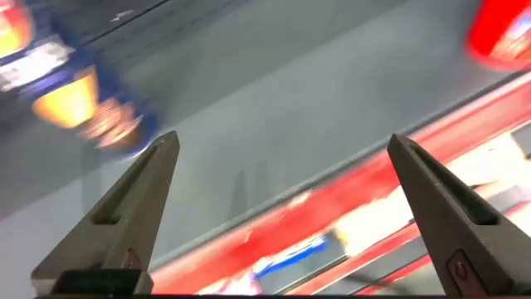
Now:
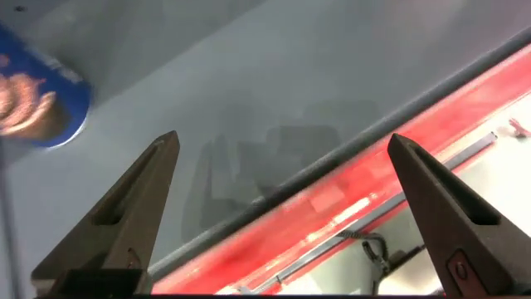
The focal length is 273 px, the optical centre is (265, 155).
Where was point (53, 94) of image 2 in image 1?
[139, 117]
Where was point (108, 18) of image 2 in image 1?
[176, 68]
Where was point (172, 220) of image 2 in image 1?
[208, 209]
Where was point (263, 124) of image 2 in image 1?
[280, 146]
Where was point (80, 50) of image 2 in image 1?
[155, 89]
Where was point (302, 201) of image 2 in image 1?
[302, 201]
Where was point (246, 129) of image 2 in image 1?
[267, 149]
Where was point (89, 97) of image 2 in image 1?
[156, 122]
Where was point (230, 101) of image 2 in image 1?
[257, 130]
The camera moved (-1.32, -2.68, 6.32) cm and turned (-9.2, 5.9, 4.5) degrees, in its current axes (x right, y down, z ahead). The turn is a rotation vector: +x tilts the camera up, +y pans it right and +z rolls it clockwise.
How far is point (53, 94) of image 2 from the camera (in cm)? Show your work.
Same point in image 1: (139, 117)
Lens distortion: small
With the camera's turn undone = (139, 117) rotated by (9.2, -5.9, -4.5) degrees = (93, 80)
Disparity in x = 93 - 53 = 40 px
Pixels from centre = 93 - 265 = -172 px
Depth = (focal length * move right - pixels from centre * move ahead) / disparity = (273 * (-1.32) - (-172) * 6.32) / 40 = (-360.36 - (-1087.04)) / 40 = 726.68 / 40 = 18.2 cm
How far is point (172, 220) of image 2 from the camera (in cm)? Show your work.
Same point in image 1: (208, 209)
Lens distortion: small
With the camera's turn undone = (208, 209) rotated by (9.2, -5.9, -4.5) degrees = (182, 171)
Disparity in y = 171 - 220 = -49 px
Pixels from centre = 171 - 155 = 16 px
Depth = (focal length * move down - pixels from centre * move ahead) / disparity = (273 * (-2.68) - 16 * 6.32) / (-49) = (-731.64 - 101.12) / (-49) = -832.76 / (-49) = 17.0 cm
